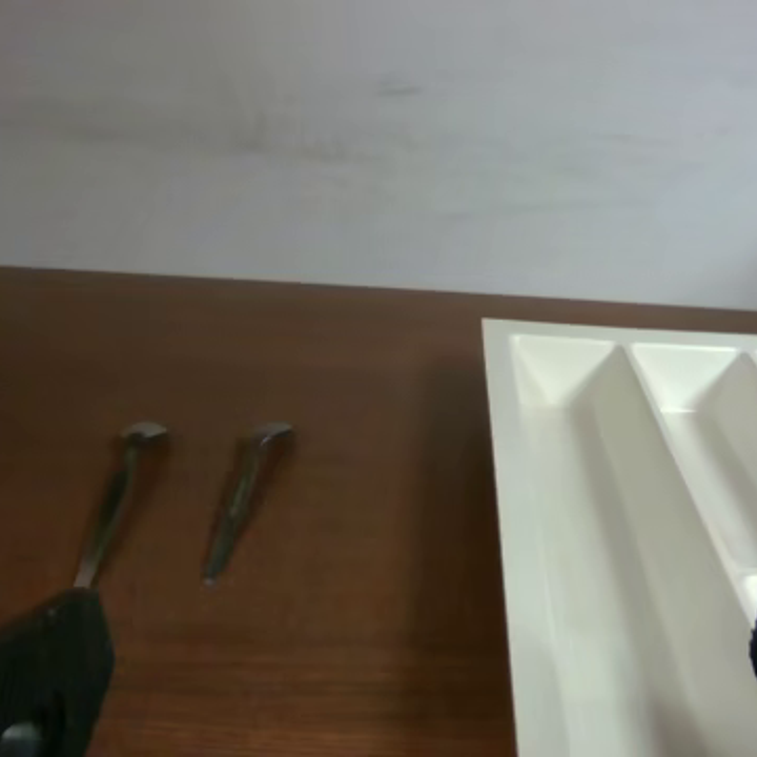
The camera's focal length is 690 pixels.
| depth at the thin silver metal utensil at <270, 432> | 41.9 centimetres. |
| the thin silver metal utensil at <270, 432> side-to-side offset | 10.3 centimetres to the left. |
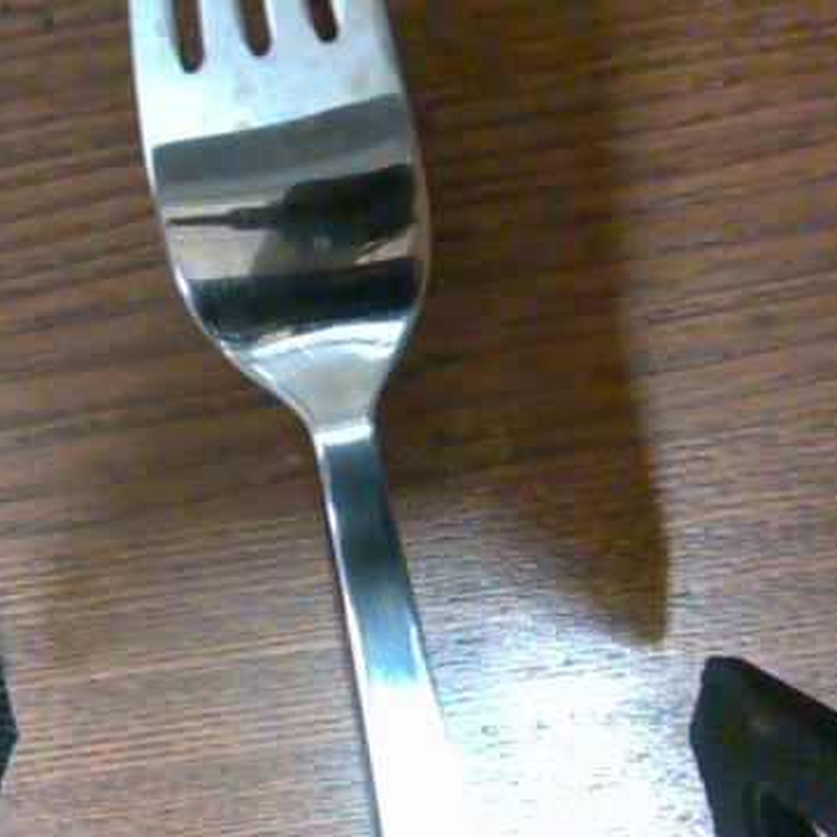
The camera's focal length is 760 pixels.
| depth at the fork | 7.3 centimetres. |
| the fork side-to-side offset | 0.6 centimetres to the left. |
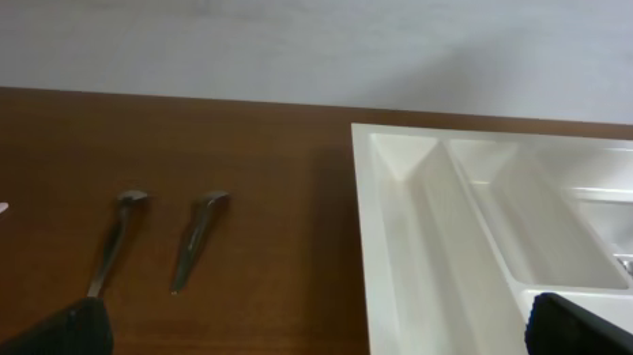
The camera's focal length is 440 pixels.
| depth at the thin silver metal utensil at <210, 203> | 41.2 centimetres. |
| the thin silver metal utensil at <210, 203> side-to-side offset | 10.5 centimetres to the left. |
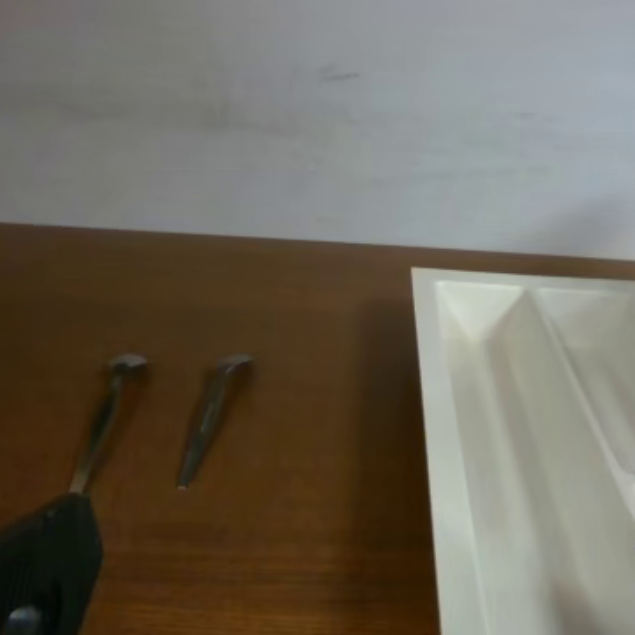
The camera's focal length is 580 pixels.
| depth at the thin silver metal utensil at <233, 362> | 41.9 centimetres. |
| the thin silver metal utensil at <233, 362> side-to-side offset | 10.3 centimetres to the left. |
